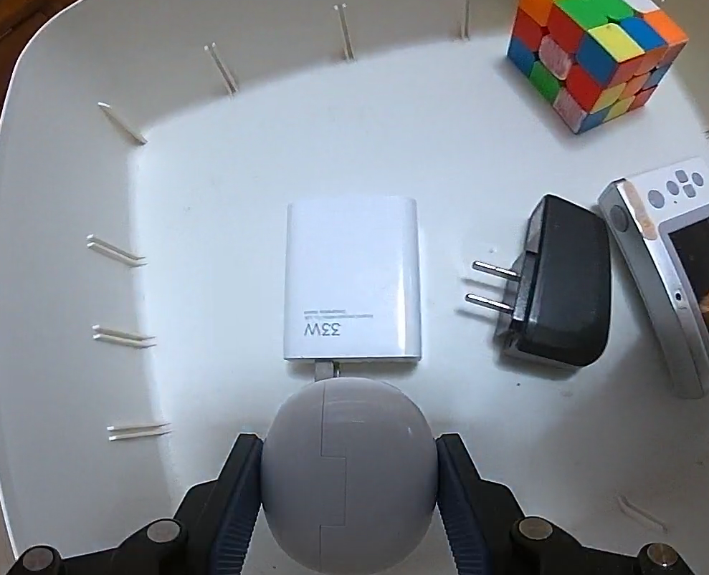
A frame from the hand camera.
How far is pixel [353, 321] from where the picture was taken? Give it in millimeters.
137 millimeters

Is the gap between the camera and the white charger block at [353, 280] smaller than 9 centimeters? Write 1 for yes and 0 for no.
0

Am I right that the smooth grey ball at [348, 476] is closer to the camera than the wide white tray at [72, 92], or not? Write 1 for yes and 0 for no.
1

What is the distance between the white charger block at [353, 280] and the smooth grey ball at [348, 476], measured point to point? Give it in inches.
2.5 inches

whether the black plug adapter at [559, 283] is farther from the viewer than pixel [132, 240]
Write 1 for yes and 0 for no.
0

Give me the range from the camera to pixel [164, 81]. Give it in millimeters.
173 millimeters

